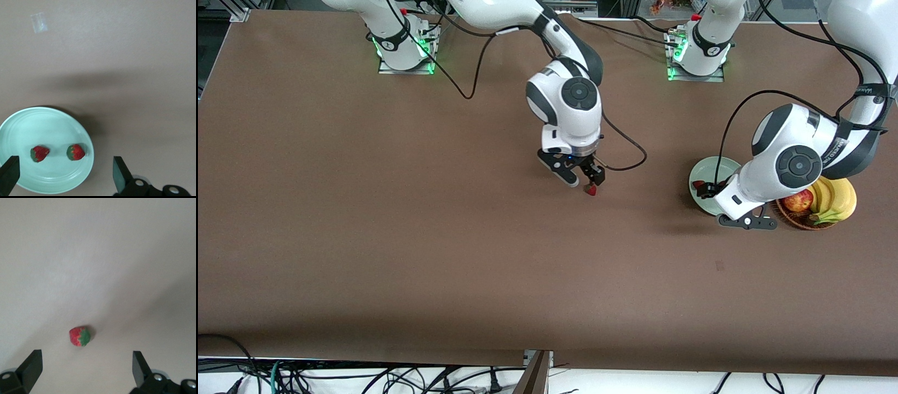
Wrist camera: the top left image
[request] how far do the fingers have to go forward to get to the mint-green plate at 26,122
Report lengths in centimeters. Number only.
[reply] 15
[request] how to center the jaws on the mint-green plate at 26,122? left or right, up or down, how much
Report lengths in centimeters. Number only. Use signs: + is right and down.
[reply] (-9, 0)
